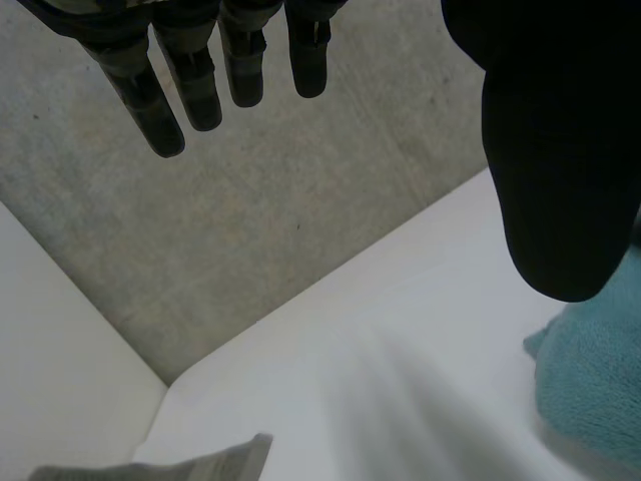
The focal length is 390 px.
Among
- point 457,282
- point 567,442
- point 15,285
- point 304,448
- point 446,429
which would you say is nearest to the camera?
point 567,442

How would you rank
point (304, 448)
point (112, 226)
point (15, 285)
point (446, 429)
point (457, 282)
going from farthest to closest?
point (112, 226) > point (15, 285) > point (457, 282) > point (304, 448) > point (446, 429)

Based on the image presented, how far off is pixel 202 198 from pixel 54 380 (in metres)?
0.327

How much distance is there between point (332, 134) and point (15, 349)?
53.2 centimetres

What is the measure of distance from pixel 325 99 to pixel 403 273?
0.316 metres

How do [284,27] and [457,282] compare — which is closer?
[457,282]

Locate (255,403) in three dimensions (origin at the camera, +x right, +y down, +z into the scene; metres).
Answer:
(-0.076, 0.186, 0.457)

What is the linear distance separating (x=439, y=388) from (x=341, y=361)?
0.459ft

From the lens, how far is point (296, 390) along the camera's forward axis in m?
0.431

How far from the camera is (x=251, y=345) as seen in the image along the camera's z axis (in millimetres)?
628

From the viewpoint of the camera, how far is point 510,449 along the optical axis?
235mm

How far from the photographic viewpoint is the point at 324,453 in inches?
12.69

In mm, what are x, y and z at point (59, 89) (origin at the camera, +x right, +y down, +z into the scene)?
(-397, -234, 590)

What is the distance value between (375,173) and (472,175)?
179 millimetres

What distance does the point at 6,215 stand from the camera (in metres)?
0.600

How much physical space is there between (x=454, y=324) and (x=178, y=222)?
475 millimetres

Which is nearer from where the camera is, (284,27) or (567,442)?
(567,442)

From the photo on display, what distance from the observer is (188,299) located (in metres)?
0.686

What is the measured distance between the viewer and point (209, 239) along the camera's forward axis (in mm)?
668

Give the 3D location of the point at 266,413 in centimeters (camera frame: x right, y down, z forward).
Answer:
(-5.9, 18.4, 42.5)

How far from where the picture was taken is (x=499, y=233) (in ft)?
1.518

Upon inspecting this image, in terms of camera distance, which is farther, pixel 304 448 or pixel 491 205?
pixel 491 205

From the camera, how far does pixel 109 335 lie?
64.2cm
